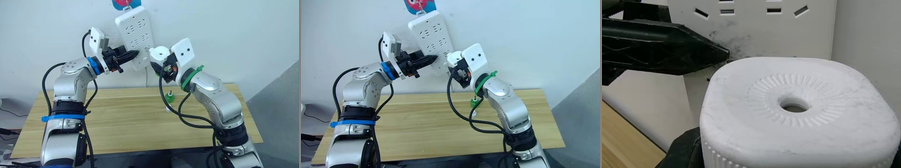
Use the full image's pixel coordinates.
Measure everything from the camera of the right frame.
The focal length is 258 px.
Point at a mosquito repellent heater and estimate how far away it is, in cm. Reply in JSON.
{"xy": [794, 142], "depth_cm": 6.2}
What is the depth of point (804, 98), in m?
0.083
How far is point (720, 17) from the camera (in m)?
0.134
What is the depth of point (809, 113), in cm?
7.3
